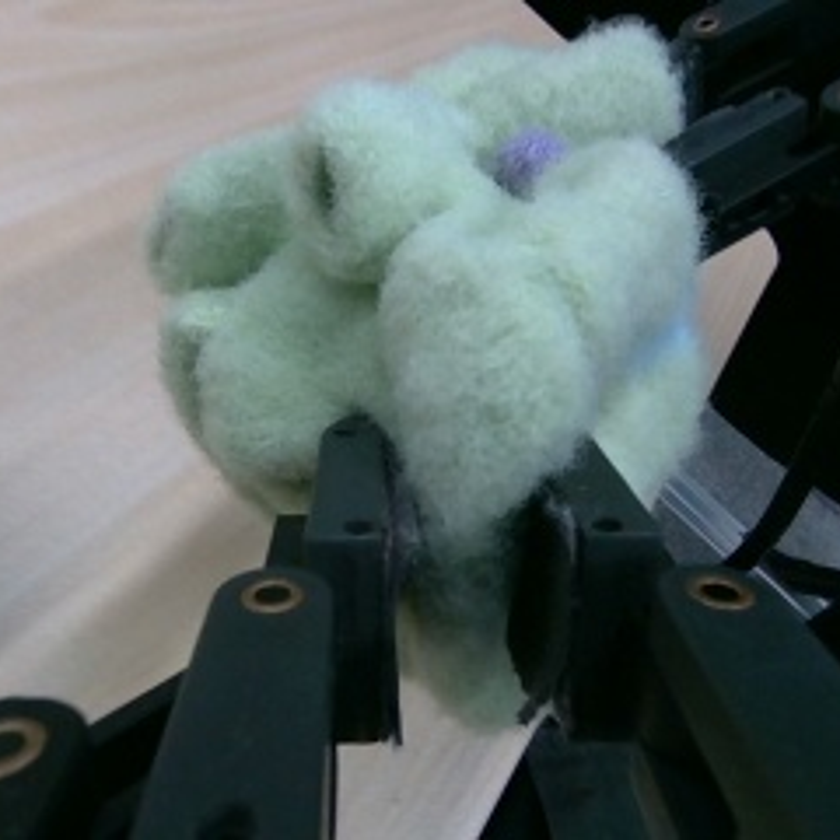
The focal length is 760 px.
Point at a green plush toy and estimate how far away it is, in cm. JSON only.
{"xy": [421, 253], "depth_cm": 8.3}
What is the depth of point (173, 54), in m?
0.268
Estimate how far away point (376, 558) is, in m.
0.074
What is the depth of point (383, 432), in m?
0.095
